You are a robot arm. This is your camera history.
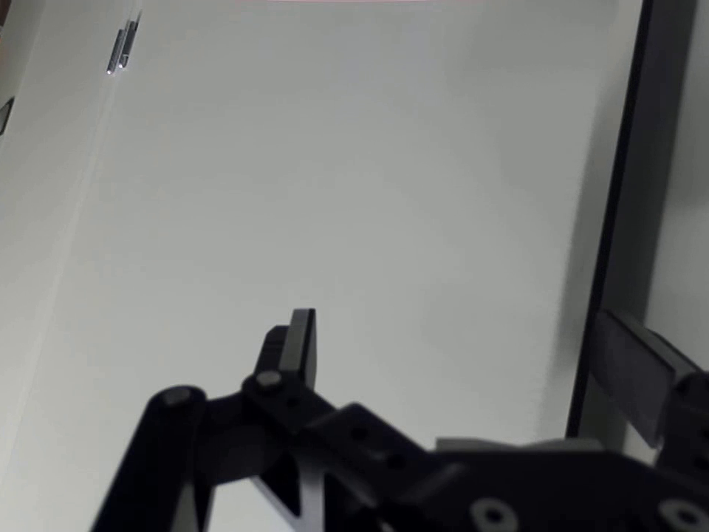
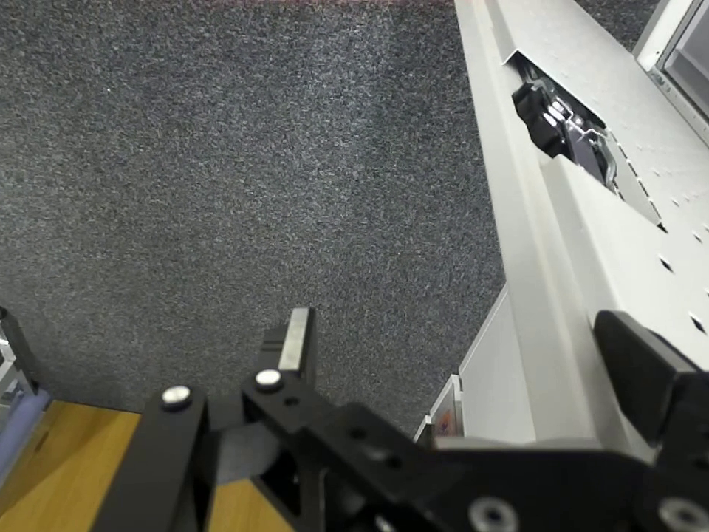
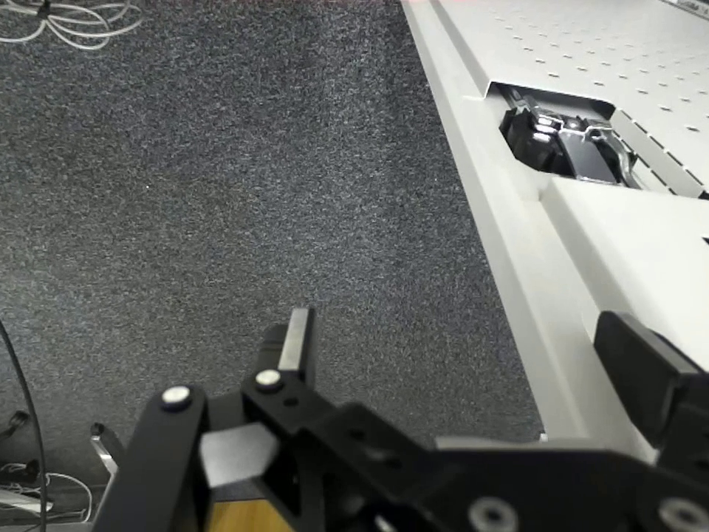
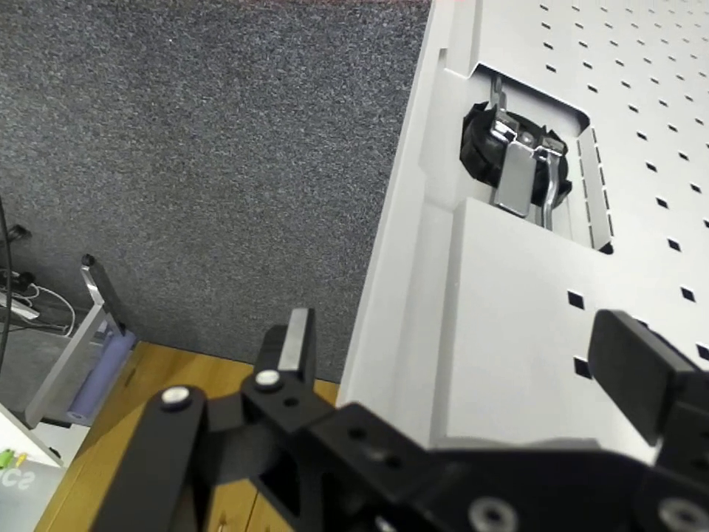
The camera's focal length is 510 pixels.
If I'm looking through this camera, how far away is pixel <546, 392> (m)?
Maybe 0.216 meters.
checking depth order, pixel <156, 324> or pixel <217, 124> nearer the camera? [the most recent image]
Pixel <217, 124> sits closer.
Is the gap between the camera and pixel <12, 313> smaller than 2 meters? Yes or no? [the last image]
No.
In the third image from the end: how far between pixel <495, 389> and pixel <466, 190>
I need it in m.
That's roughly 0.686 meters.
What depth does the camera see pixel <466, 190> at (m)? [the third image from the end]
Approximately 1.559 meters.
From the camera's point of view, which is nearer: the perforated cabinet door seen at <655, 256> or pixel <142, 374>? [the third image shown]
The perforated cabinet door seen at <655, 256>, by the look of it.
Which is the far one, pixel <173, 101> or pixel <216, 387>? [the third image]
The farther one is pixel <216, 387>.
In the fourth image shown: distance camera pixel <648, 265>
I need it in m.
Depth: 0.293 meters.
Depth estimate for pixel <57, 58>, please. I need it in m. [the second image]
1.383 meters, roughly.
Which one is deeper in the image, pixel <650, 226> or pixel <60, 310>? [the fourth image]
My answer is pixel <60, 310>.
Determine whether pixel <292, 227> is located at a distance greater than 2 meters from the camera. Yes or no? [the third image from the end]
No.
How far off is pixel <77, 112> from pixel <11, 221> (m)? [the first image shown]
I'd say 0.277 meters.
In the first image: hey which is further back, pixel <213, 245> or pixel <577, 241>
The farther one is pixel <213, 245>.
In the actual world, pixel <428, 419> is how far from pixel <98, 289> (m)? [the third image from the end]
It's about 1.596 meters.
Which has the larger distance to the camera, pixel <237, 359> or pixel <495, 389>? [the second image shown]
Pixel <237, 359> is deeper.
